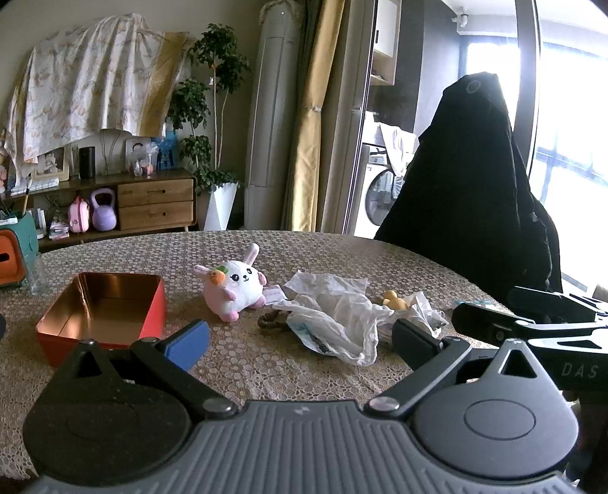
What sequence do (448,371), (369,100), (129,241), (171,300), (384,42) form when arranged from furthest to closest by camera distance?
1. (369,100)
2. (384,42)
3. (129,241)
4. (171,300)
5. (448,371)

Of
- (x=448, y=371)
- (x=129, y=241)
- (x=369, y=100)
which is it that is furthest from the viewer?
(x=369, y=100)

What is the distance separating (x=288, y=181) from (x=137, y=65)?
4.476 ft

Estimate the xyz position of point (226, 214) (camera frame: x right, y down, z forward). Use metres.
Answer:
(-0.532, -0.281, 1.970)

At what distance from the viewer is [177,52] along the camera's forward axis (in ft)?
4.748

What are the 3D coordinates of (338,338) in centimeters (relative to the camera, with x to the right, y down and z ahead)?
(5.7, 12.9, 42.1)

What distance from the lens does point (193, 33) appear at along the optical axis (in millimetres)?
1441

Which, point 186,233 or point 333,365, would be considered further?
point 186,233

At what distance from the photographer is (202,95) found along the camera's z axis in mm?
1575

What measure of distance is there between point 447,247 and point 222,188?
144.4cm

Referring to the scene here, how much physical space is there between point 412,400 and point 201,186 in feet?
6.041

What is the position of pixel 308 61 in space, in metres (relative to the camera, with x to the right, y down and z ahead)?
(0.045, -1.235, 1.534)

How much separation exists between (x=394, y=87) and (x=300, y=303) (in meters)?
2.511

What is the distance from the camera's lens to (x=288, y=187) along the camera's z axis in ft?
6.174

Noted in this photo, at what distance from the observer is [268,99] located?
168.1cm

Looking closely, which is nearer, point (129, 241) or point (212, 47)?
point (129, 241)

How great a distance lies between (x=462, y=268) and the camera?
0.867 m

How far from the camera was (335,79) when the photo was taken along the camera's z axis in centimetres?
159.8

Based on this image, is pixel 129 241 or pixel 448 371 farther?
pixel 129 241

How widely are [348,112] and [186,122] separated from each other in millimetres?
1087

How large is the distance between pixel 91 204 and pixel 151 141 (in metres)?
0.598

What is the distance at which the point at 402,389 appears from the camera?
0.066 metres

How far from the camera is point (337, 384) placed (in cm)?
36.5
